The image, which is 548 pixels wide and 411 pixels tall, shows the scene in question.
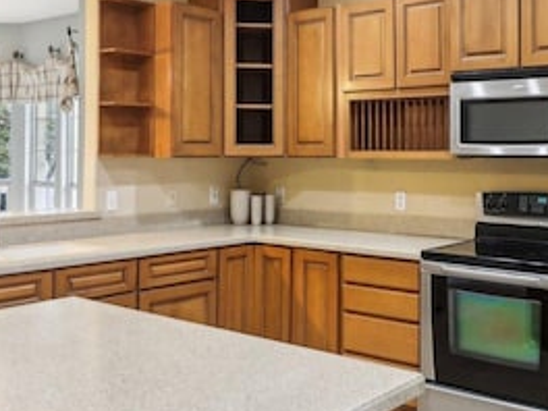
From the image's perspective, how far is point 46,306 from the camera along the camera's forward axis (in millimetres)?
2424

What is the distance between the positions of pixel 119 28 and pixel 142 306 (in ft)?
5.39

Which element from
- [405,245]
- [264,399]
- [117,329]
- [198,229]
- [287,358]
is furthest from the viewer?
[198,229]

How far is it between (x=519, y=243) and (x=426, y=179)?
746 mm

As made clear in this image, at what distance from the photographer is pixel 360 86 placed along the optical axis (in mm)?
4164

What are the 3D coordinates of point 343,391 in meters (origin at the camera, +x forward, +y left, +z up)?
(1.52, -0.14, -0.37)

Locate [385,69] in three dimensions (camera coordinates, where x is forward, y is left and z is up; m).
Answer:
(4.04, -0.62, 0.76)

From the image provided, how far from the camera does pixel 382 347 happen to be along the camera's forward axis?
12.5 feet

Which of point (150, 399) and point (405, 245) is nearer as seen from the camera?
point (150, 399)

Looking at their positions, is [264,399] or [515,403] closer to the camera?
[264,399]

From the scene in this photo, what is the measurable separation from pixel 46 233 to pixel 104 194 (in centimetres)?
42

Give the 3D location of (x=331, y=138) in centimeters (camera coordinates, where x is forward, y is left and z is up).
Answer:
(435, -34, 40)

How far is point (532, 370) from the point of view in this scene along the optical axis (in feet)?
10.5

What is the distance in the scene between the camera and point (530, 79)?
3380 millimetres

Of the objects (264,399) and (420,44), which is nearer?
(264,399)

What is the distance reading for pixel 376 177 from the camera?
14.9 ft

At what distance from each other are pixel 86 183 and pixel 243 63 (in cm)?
119

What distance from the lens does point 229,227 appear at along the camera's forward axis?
4869mm

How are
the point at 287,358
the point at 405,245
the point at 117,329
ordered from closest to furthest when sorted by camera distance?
1. the point at 287,358
2. the point at 117,329
3. the point at 405,245

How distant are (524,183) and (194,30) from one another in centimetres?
209

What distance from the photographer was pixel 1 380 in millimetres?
1675

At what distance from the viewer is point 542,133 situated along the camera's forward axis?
3363 millimetres

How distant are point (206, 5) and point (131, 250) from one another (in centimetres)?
171
